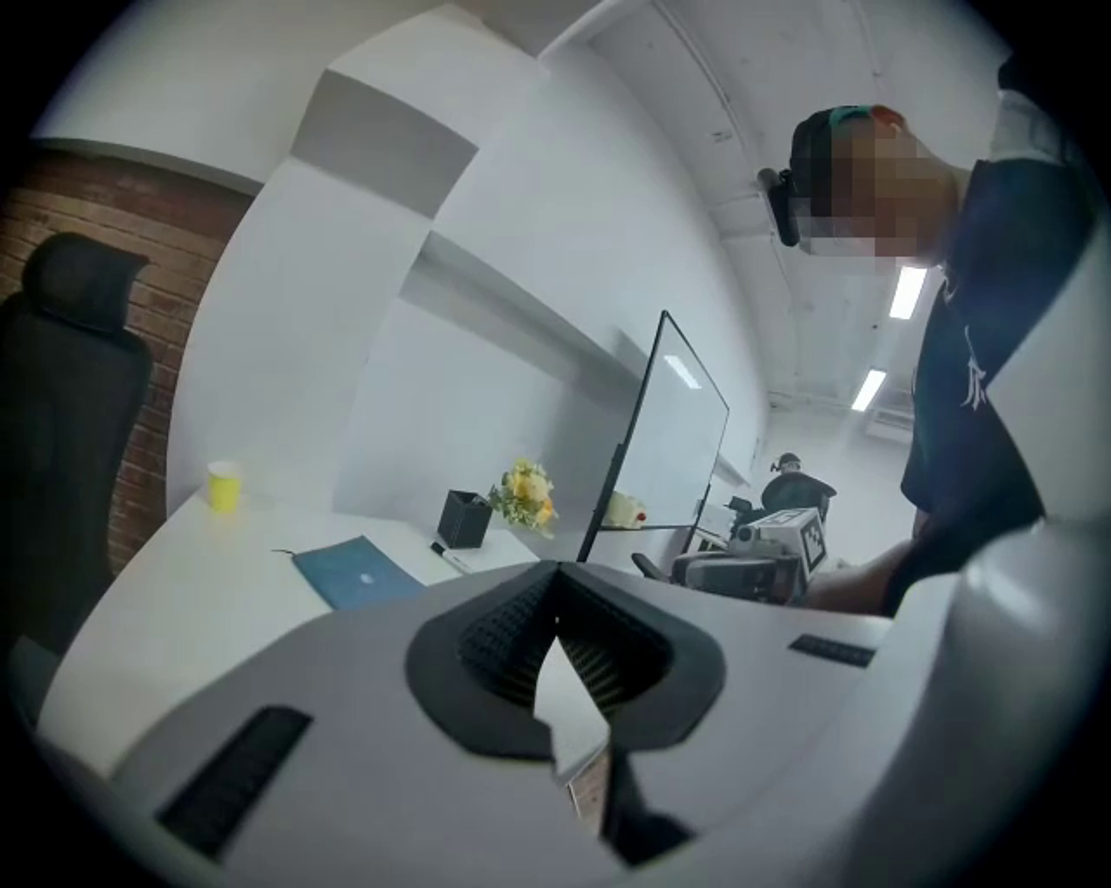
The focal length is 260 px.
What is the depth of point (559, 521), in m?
1.225
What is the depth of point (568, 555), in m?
1.334
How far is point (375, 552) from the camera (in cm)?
41.8
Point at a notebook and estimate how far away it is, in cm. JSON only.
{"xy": [353, 574], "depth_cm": 33.7}
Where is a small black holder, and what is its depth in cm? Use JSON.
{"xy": [464, 519], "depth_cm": 56.5}
